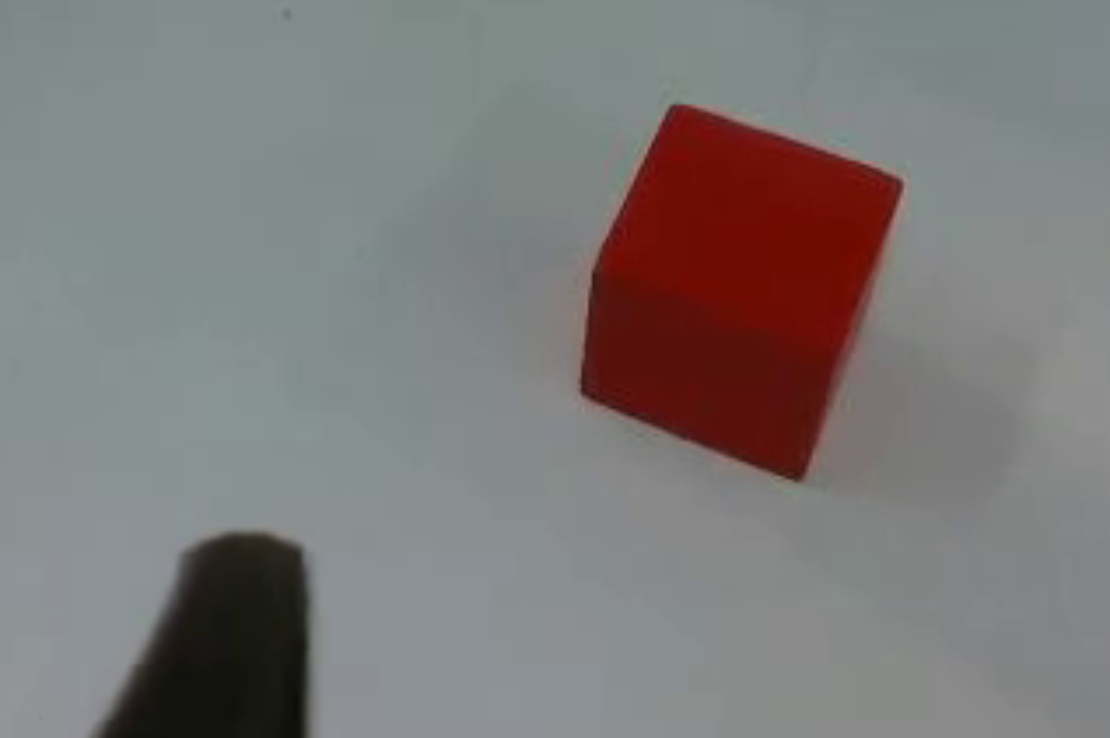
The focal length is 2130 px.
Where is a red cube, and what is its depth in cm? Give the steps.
Position in the image: (737, 267)
Opposite edges: (679, 431), (783, 137)
Size in pixels = √((783 - 679)² + (431 - 137)²) = 312 px
Real size ≈ 6.5 cm
Distance from the camera = focal length × real size / size in pixels = 2130 × 6.5 / 312 = 44.4 cm
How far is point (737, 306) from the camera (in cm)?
41.2
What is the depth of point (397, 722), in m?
0.414
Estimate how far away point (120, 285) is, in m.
0.482
